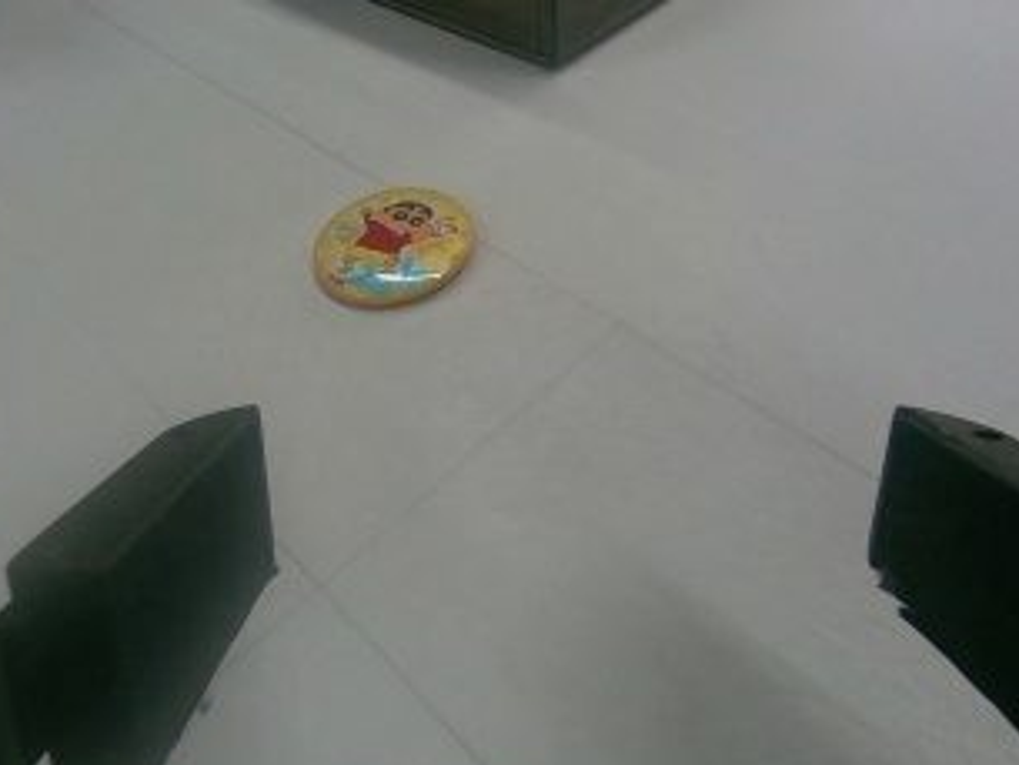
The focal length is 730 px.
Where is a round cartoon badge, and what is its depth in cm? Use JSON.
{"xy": [392, 242], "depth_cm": 19.3}
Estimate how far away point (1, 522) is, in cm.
15.9
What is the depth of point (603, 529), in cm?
14.6
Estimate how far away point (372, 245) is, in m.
0.194
